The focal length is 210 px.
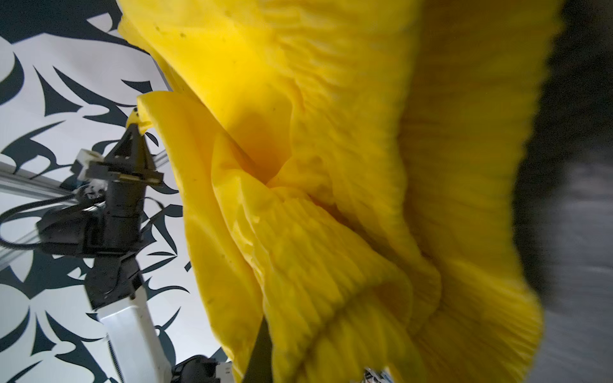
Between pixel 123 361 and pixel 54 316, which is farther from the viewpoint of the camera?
pixel 54 316

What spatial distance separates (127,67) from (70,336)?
2.588 feet

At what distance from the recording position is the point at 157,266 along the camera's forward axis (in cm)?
76.2

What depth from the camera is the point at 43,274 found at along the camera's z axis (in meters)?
0.689

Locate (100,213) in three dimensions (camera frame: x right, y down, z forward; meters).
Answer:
(-0.333, 0.032, 0.373)

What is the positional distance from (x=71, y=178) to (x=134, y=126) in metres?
0.424

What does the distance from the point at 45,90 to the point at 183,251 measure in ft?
1.787

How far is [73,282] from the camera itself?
2.306 ft

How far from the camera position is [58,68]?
1.308 feet

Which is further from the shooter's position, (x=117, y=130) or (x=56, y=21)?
(x=117, y=130)

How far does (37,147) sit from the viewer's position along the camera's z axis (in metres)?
0.488

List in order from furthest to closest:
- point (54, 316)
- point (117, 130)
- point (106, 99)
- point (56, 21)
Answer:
point (54, 316)
point (117, 130)
point (106, 99)
point (56, 21)

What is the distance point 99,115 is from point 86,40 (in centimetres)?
18.6

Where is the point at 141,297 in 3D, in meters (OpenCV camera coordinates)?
(-0.272, 0.176, 0.387)

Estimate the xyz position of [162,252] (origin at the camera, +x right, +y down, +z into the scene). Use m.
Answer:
(-0.469, 0.197, 0.773)

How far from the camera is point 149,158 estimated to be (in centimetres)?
40.4

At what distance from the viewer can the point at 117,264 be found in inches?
14.29

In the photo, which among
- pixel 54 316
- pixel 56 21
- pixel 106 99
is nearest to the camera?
pixel 56 21

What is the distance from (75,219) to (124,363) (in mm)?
247

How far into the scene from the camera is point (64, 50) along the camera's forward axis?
383mm

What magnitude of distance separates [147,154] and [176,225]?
46.5cm

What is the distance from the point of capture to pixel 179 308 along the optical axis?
2.471ft

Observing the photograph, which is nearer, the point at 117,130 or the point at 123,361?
the point at 123,361
